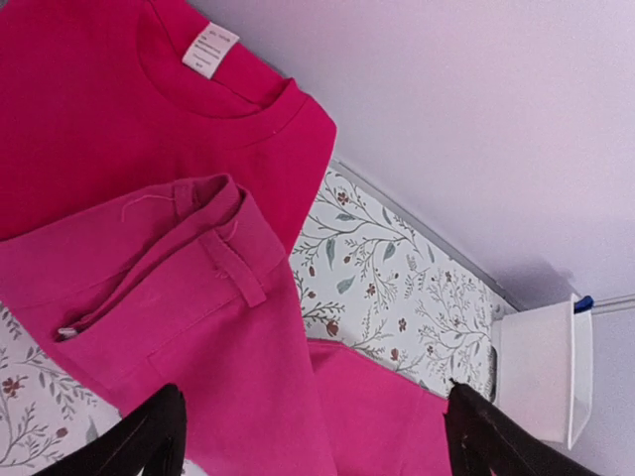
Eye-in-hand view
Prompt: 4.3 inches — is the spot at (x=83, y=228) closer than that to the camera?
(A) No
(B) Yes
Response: (A) No

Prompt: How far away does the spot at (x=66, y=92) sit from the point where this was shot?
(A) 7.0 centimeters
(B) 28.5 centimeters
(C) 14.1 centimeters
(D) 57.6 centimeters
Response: (C) 14.1 centimeters

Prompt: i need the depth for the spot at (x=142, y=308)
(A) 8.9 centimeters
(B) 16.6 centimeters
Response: (B) 16.6 centimeters

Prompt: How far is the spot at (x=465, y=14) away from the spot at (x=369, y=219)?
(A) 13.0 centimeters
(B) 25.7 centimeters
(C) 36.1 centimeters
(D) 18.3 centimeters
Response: (B) 25.7 centimeters

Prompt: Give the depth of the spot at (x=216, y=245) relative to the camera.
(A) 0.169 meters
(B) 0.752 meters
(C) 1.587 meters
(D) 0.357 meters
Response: (A) 0.169 meters

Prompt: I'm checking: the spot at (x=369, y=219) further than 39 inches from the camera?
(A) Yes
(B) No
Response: (B) No

